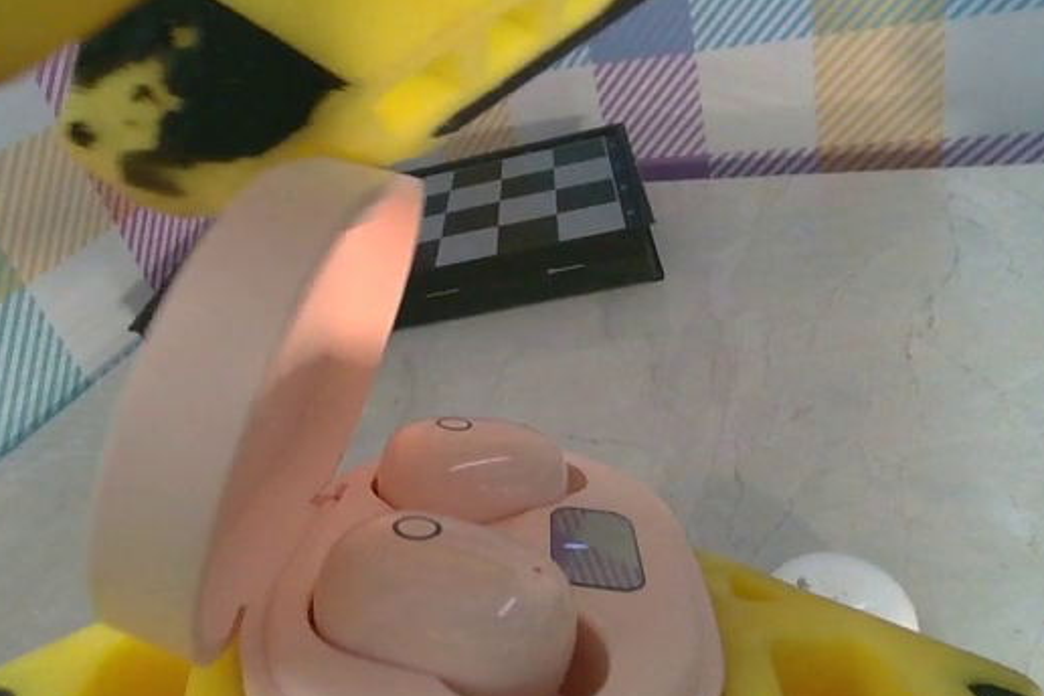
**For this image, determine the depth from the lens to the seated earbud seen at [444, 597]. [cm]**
6.0 cm.

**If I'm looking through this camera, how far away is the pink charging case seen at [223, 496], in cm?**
4.9 cm.

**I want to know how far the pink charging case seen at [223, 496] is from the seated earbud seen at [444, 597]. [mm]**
20 mm.

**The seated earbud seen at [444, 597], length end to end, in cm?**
2.1 cm.

